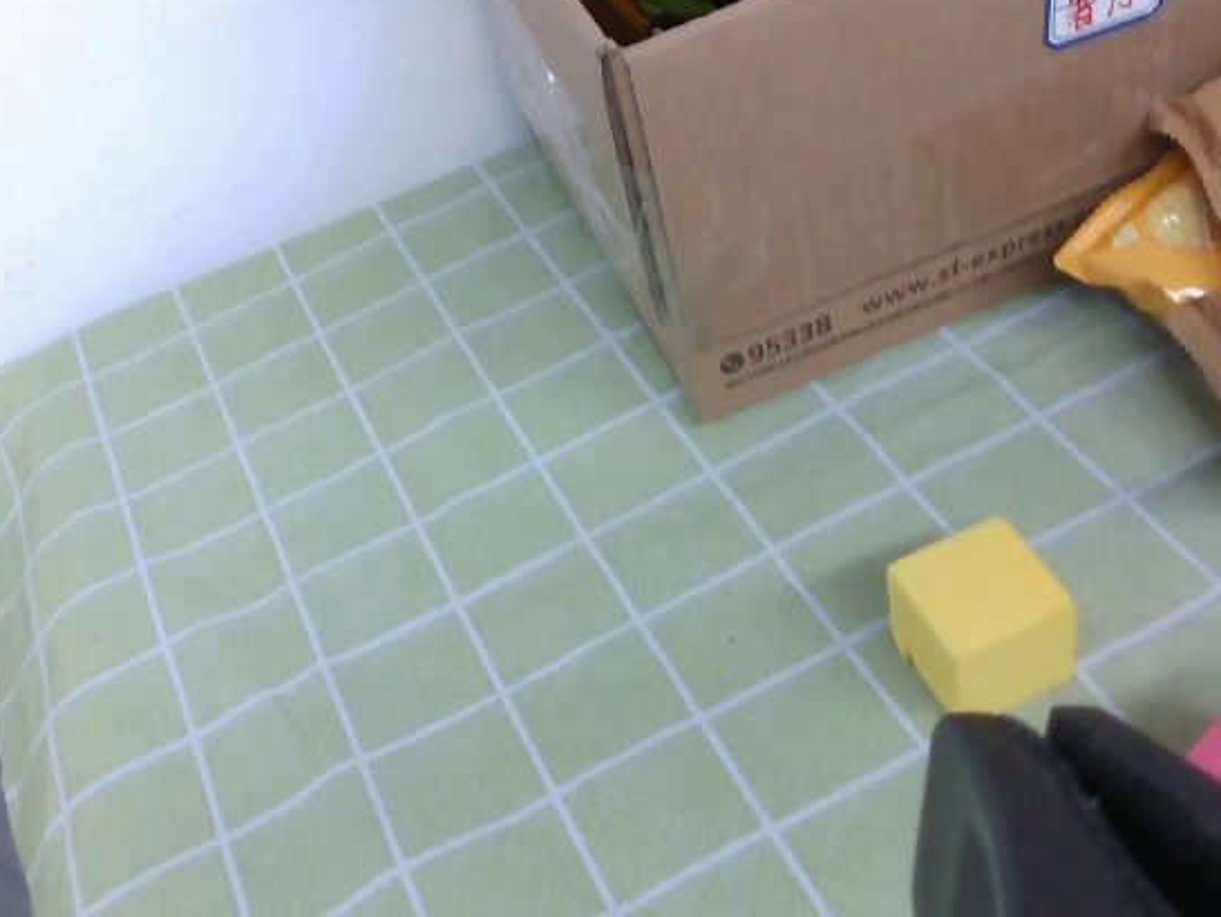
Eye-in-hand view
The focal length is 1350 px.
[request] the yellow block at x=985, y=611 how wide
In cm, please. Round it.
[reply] Somewhere near 5 cm.
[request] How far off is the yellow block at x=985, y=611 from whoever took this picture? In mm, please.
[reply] 372 mm or so.
